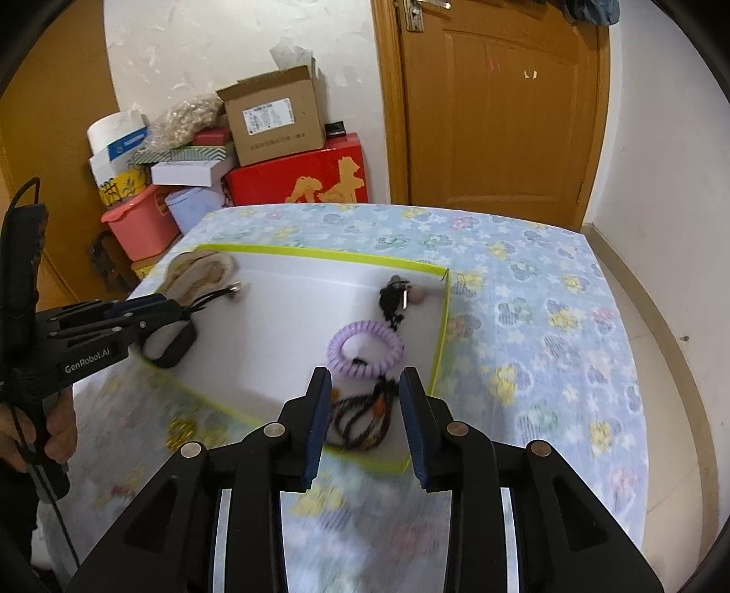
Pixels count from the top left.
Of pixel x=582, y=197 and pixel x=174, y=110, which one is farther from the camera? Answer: Pixel x=582, y=197
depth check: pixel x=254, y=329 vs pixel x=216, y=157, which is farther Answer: Pixel x=216, y=157
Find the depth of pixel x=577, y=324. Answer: 19.4 centimeters
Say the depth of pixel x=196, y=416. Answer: 17.6 centimeters
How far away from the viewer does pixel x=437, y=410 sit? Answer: 8.7 centimeters
